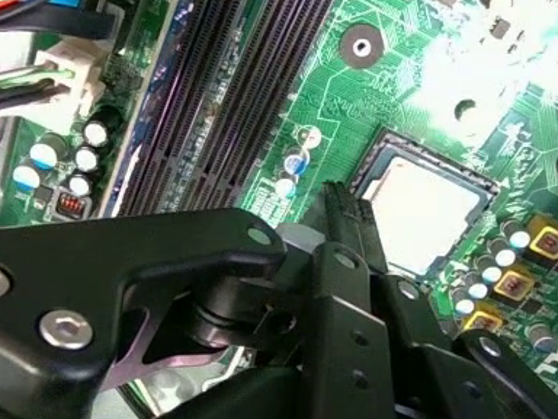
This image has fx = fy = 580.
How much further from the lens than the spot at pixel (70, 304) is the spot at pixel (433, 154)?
9.7 cm
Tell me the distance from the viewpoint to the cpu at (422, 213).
17.7 cm
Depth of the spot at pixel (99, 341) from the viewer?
7.2 cm
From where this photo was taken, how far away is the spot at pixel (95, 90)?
15.5 cm
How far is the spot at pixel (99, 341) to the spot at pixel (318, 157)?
11.5 cm
